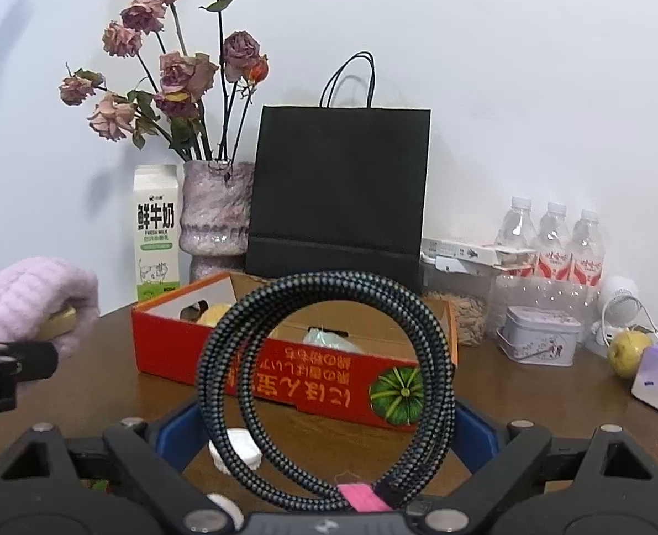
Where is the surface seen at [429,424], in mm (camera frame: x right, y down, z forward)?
(30, 46, 112)

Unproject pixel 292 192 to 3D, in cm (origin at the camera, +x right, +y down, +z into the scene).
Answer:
(-5.2, -10.9, 58.2)

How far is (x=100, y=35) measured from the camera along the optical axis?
0.728m

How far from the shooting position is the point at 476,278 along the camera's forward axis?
0.546 m

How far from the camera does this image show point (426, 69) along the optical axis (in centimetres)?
60.9

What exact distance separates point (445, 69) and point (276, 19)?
1.027 ft

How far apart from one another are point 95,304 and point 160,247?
16.49 inches

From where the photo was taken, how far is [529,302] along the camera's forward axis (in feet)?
1.912

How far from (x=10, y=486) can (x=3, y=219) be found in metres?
1.206

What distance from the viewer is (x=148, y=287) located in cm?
60.0

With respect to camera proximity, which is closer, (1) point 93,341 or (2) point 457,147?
(1) point 93,341

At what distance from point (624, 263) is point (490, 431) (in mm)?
670

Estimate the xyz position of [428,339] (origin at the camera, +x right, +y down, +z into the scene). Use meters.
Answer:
(0.029, 0.020, 0.115)

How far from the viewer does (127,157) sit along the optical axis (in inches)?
29.84

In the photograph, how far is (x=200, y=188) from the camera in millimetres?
592

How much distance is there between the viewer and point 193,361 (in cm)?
38.2

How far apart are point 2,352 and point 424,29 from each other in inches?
27.79

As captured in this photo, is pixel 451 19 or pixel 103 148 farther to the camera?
pixel 103 148

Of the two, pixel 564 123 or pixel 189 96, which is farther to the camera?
pixel 564 123

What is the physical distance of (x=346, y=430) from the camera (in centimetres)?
33.7

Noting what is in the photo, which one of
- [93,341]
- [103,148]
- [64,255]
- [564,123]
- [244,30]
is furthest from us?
[64,255]

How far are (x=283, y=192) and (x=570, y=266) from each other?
1.494 ft

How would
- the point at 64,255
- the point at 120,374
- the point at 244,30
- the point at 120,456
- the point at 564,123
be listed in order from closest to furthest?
the point at 120,456 < the point at 120,374 < the point at 564,123 < the point at 244,30 < the point at 64,255
